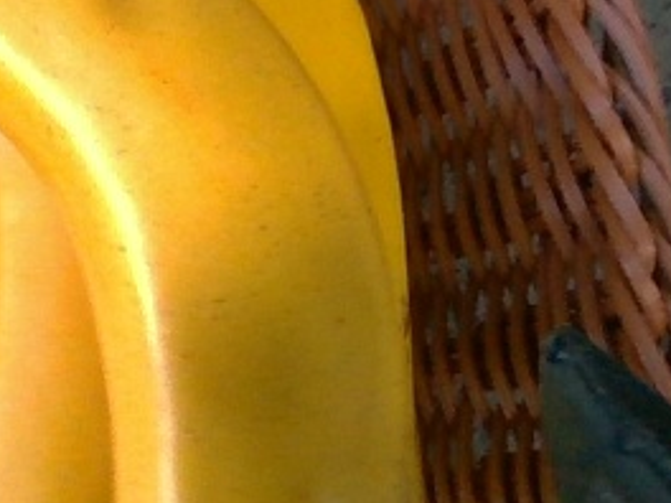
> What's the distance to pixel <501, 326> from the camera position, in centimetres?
18.4 centimetres
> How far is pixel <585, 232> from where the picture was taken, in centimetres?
17.0 centimetres
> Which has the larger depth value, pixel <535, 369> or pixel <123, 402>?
pixel <535, 369>
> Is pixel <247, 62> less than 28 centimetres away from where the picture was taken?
yes
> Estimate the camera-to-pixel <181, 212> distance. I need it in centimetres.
11.7 centimetres
